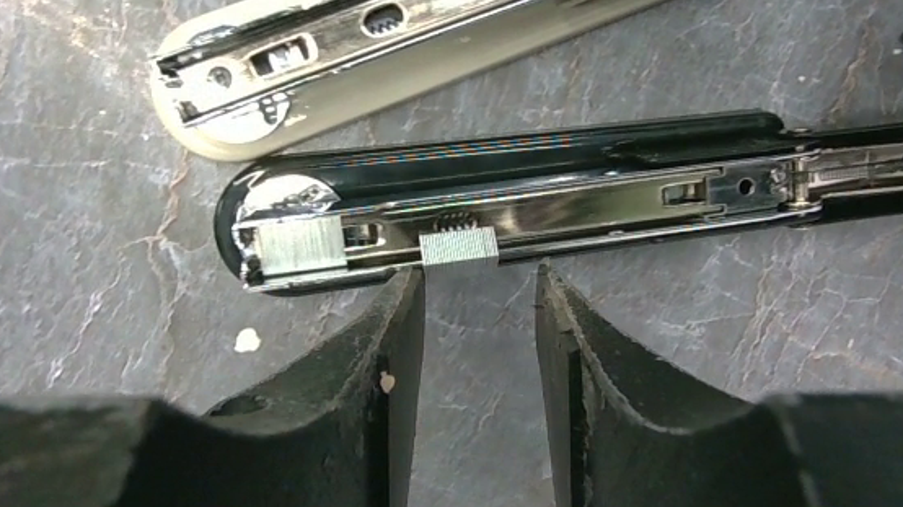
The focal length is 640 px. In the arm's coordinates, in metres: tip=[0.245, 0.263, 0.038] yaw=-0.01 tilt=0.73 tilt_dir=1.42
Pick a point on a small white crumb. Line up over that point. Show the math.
Small white crumb: pixel (250, 343)
Where the gripper would land: (466, 256)
Offset right in the picture ≈ -0.060 m
Offset up in the picture ≈ -0.023 m
Picture right, in the arm's axes = (cos(yaw), sin(yaw)) = (cos(-0.01), sin(-0.01)) = (1.000, -0.010)
Picture up, in the arm's axes = (-sin(yaw), cos(yaw)) = (0.010, 1.000)
Move = offset right · picture right + offset up · picture up = -0.060 · (1.000, -0.010) + (-0.023) · (0.010, 1.000) = (-0.060, -0.022) m
Goal = tip + move = (0.245, 0.263) + (-0.060, -0.022) = (0.185, 0.241) m
Distance to move = √((-0.060)² + (-0.022)²) = 0.064 m
Already lined up (within 0.02 m)? 0.064 ≥ 0.02, so no
